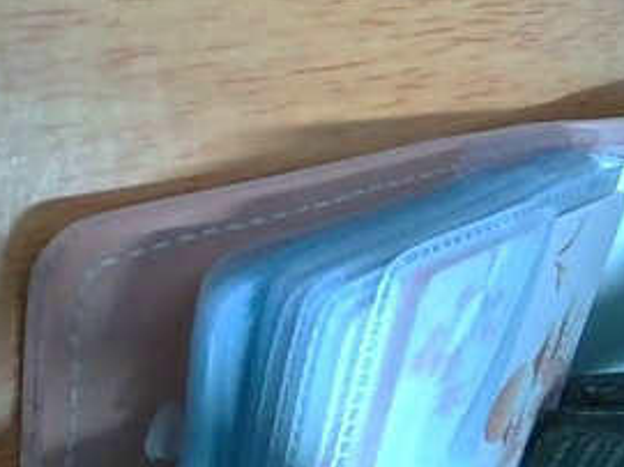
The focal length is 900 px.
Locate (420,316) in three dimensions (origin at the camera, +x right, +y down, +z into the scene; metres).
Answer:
(0.011, 0.009, 0.096)

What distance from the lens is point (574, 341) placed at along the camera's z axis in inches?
5.38

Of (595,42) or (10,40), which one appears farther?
(595,42)

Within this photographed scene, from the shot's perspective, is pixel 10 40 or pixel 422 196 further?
pixel 422 196

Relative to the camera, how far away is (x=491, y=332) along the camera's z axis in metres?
0.111

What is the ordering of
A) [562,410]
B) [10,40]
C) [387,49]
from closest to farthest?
[10,40], [387,49], [562,410]

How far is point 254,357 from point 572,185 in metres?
0.053

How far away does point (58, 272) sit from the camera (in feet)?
0.254

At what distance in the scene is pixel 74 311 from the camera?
79mm

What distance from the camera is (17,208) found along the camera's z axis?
0.241ft

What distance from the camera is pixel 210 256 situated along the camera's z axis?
8.6 cm

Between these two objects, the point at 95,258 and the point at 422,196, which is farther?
the point at 422,196

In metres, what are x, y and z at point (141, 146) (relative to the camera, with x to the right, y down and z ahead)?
(-0.015, -0.008, 0.080)

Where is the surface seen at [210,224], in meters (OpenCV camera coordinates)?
(-0.010, -0.001, 0.086)

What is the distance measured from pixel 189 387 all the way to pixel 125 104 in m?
0.027

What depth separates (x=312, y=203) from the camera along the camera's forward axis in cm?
9.6

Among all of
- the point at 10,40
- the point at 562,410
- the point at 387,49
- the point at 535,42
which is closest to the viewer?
the point at 10,40

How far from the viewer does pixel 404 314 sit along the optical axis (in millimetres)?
93

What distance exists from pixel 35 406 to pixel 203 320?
1.8 cm

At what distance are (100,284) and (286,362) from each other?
1.9 cm

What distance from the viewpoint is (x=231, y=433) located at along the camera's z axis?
0.087 m
